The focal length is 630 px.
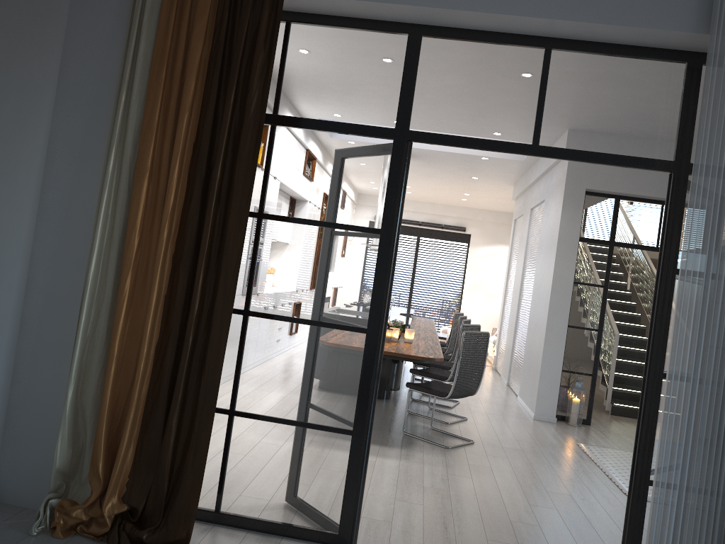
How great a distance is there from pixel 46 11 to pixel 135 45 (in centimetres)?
43

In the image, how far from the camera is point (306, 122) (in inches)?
129

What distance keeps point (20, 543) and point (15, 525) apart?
0.19 metres

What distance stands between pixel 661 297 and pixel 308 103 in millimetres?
2027

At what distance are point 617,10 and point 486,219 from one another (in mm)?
12729

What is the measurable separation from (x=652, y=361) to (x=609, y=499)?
2.02 metres

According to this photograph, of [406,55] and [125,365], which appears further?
[406,55]

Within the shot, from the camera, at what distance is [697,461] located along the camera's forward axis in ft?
9.14

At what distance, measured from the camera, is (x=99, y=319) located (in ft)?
10.00

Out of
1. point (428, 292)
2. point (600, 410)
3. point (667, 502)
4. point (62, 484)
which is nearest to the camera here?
point (667, 502)

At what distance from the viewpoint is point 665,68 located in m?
3.12

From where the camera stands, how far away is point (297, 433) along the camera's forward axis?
10.6ft

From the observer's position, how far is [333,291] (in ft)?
10.6

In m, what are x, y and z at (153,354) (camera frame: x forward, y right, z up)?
(3.00, -1.00, -0.47)

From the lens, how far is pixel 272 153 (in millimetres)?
3299

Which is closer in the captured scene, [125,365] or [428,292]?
[125,365]

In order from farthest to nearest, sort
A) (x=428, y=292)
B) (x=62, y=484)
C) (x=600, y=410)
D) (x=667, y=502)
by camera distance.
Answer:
(x=428, y=292) > (x=600, y=410) > (x=62, y=484) > (x=667, y=502)

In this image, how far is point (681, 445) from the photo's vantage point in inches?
110

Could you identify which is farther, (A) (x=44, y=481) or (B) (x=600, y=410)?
(B) (x=600, y=410)

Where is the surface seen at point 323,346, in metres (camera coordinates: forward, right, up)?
(3.23, -0.20, -0.47)

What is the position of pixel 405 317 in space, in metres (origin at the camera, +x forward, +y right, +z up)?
(8.15, 0.56, -0.81)

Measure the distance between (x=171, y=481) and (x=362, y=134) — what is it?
6.30 ft

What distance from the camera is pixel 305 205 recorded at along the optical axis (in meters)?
3.27
